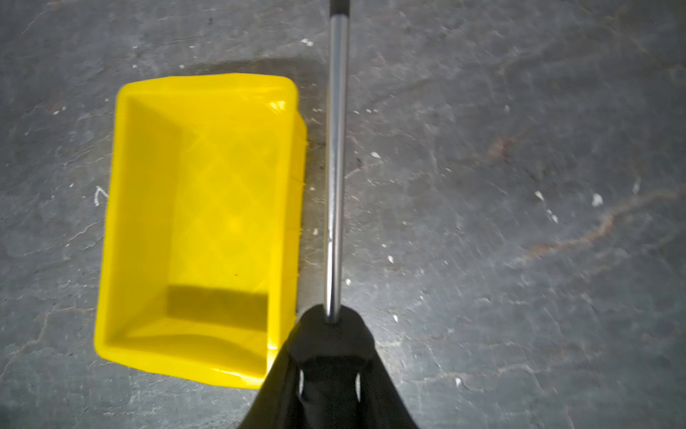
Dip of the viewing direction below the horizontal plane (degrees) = 82 deg
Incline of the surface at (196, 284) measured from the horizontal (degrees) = 1 deg
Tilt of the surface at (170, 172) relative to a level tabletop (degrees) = 89 deg
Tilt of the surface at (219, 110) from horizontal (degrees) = 83 deg
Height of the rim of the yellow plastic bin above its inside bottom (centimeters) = 7.0 centimeters
